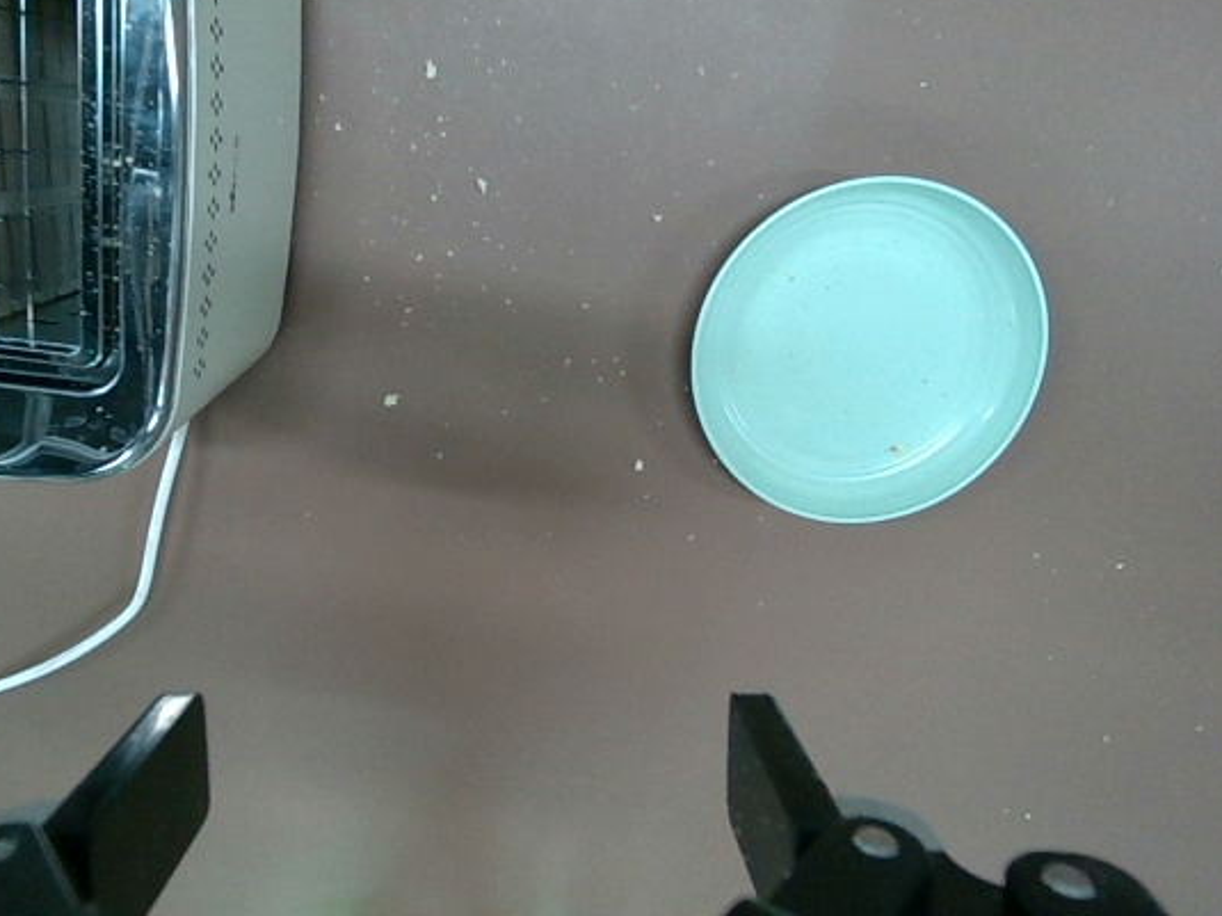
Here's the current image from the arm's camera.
Would the blue plate make it through a 3.4 inches-wide passage?
A. Yes B. No
B

whats closer to the camera the toaster or the blue plate
A. the toaster B. the blue plate
A

